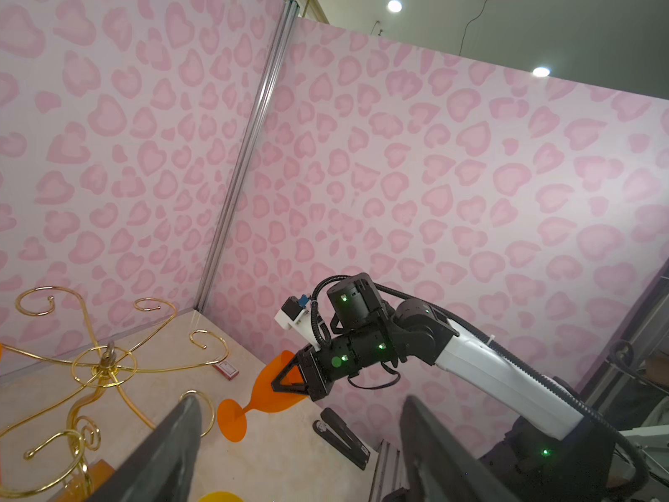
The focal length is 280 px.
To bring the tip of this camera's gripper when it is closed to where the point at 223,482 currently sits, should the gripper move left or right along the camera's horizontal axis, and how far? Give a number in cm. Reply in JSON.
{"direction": "left", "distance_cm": 20.3}

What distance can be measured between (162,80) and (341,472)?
92.1 centimetres

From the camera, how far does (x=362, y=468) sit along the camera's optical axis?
69.8 cm

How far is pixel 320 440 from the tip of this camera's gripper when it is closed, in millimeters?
734

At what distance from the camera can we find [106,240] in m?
0.584

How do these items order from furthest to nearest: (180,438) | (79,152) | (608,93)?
1. (608,93)
2. (79,152)
3. (180,438)

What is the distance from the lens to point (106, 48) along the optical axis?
455mm

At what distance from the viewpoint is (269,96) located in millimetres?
837

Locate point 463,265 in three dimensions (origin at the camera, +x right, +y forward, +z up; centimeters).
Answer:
(31.2, 74.3, -3.3)

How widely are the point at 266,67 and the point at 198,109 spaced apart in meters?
0.270

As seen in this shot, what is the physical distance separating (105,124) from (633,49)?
2.811 meters

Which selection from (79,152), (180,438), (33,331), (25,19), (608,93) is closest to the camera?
(180,438)

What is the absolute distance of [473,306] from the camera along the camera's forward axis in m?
0.741

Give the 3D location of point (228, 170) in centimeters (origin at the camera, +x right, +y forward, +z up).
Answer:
(-34.0, 85.1, 24.0)

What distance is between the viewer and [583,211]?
66.4 centimetres

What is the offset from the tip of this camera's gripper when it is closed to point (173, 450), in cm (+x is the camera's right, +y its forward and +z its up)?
(-3.0, -2.5, 0.1)

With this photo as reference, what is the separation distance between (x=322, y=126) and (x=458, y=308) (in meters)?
0.591

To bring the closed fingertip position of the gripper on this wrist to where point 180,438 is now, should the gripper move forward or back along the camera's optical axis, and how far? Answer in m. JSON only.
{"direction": "back", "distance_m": 0.021}

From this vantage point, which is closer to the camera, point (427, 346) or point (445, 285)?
point (427, 346)

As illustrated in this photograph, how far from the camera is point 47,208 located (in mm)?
459

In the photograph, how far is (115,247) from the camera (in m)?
0.611

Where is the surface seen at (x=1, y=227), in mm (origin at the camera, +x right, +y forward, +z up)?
(-568, 409, 38)

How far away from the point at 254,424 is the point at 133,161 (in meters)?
0.638

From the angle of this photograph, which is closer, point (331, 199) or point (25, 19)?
point (25, 19)

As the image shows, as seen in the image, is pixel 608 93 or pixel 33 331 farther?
pixel 608 93

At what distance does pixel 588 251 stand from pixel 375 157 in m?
0.500

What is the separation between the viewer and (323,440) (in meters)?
0.714
